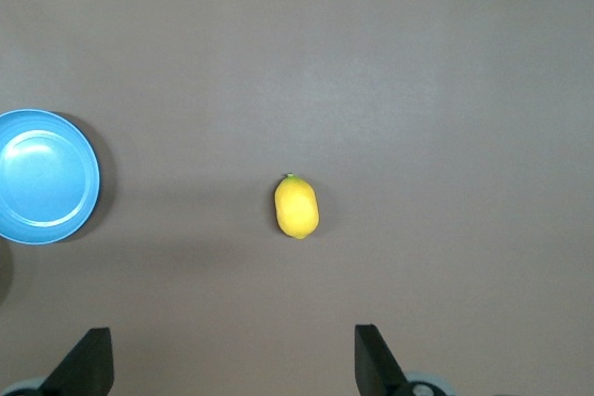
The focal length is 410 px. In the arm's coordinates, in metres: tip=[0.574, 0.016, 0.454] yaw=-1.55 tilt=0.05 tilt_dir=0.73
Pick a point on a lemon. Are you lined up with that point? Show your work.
Lemon: at (295, 198)
Going straight down, the gripper lands at: (260, 195)
Offset right in the picture ≈ 0.049 m
Offset up in the picture ≈ 0.003 m
Picture right, in the arm's axes = (cos(yaw), sin(yaw)) = (cos(-1.55), sin(-1.55)) = (0.021, -1.000)
Picture up, in the arm's axes = (-sin(yaw), cos(yaw)) = (1.000, 0.021)
Move = offset right × picture right + offset up × picture up = 0.049 × (0.021, -1.000) + 0.003 × (1.000, 0.021) = (0.004, -0.049) m
New position = tip + move = (0.574, 0.016) + (0.004, -0.049) = (0.578, -0.033) m
Distance to move = √(0.004² + (-0.049)²) = 0.049 m
Lined up (within 0.02 m)? 0.049 ≥ 0.02, so no
